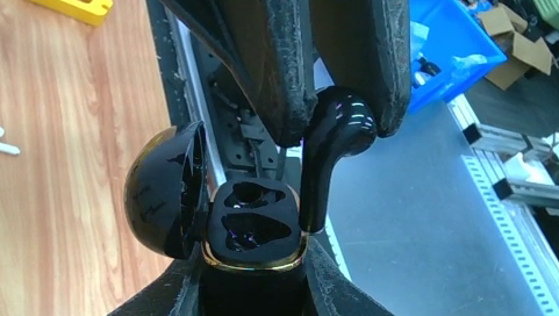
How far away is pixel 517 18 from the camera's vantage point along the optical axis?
3.705 m

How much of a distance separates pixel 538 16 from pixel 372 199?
3.816 meters

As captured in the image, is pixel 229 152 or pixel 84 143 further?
pixel 229 152

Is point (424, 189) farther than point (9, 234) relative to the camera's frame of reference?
Yes

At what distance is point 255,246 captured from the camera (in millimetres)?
106

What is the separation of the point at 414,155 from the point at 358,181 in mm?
152

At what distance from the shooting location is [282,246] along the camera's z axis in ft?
0.347

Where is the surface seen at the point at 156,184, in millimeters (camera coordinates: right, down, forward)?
(-26, 5, 103)

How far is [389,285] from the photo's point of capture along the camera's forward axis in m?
0.536

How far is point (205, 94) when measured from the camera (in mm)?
546

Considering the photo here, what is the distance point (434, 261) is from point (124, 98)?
401 millimetres

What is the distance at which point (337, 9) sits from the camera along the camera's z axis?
111 millimetres

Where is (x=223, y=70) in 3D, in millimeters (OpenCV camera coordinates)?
(-60, -93, 543)

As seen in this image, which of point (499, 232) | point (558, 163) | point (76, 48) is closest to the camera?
point (76, 48)

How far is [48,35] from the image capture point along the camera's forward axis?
1.554 ft

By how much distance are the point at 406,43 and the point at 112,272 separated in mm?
332

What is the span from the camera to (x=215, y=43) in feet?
0.398

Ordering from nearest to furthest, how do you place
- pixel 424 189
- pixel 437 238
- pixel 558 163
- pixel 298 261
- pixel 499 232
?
pixel 298 261
pixel 437 238
pixel 424 189
pixel 499 232
pixel 558 163

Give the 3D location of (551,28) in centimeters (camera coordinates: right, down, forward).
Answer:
(201.0, -95.6, 383.1)

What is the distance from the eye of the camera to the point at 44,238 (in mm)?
358

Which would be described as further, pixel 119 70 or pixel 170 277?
pixel 119 70

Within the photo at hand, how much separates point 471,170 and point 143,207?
2.519 feet

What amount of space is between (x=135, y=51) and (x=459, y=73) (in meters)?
0.445
